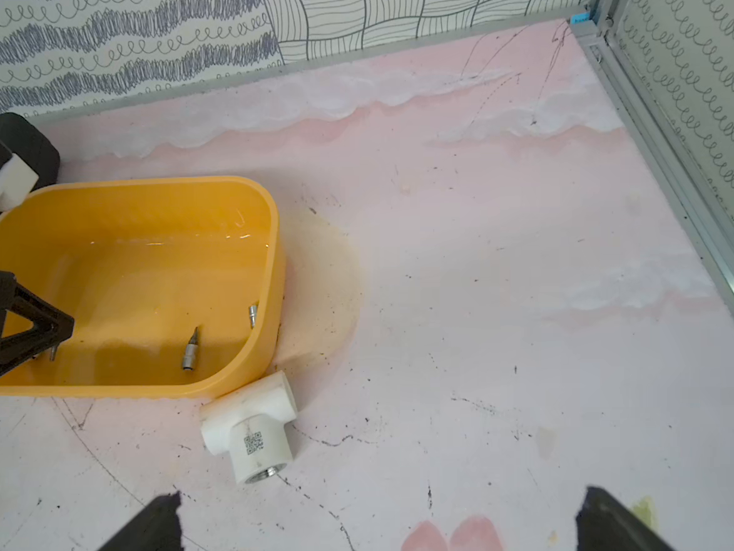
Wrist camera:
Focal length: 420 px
- Range to the white pipe fitting?
[1] 28.0 centimeters
[2] 17.4 centimeters
[3] 6.8 centimeters
[4] 10.9 centimeters
- [1] 28.0 centimeters
- gap between jaw tips and the yellow box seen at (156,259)?
[1] 17.7 centimeters
[2] 35.8 centimeters
- [2] 35.8 centimeters
- Lateral offset direction of the white pipe fitting relative to the TCP: left or right?
[1] left
[2] right
- [1] left
